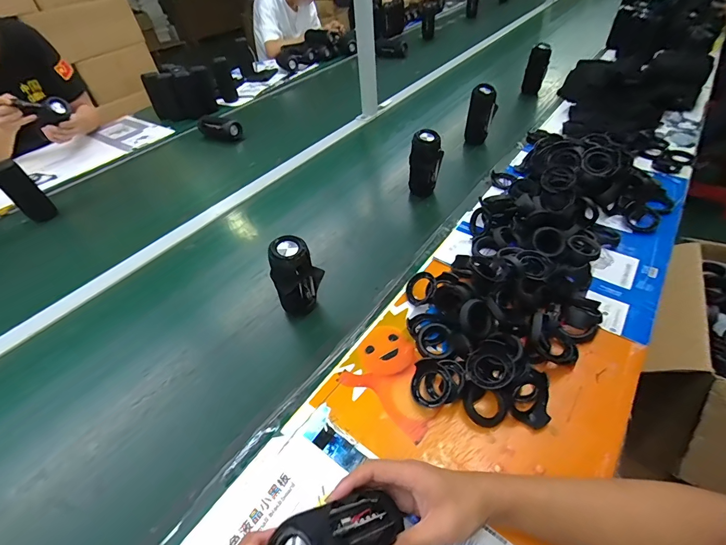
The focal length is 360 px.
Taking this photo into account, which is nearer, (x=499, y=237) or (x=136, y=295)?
(x=499, y=237)

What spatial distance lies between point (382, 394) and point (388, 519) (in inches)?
7.05

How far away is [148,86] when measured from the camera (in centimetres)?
137.8

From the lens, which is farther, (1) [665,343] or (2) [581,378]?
(1) [665,343]

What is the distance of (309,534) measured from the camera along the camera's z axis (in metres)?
0.303

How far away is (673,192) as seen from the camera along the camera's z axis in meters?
0.804

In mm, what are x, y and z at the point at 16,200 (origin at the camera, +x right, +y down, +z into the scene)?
(-915, -189, 961)

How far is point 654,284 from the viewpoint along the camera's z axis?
2.113ft

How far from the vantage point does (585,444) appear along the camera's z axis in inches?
18.64

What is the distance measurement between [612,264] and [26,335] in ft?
3.802

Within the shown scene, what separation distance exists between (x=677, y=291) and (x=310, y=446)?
89.1cm

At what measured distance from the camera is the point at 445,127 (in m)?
1.223

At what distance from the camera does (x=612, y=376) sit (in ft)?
1.734

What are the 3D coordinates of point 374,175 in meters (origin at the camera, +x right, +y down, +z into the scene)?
(0.045, -0.372, 1.395)

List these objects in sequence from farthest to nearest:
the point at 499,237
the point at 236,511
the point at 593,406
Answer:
1. the point at 499,237
2. the point at 593,406
3. the point at 236,511

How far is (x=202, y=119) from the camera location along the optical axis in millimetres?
1272

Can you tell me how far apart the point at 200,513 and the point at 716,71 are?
1646 mm

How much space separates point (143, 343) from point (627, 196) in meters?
1.144

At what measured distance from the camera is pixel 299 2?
2127mm

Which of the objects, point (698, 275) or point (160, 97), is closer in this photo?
point (698, 275)

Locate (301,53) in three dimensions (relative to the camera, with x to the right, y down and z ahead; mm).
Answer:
(-314, -1113, 1849)

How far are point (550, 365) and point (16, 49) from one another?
181.4 cm

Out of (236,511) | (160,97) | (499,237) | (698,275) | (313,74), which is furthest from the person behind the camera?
(313,74)
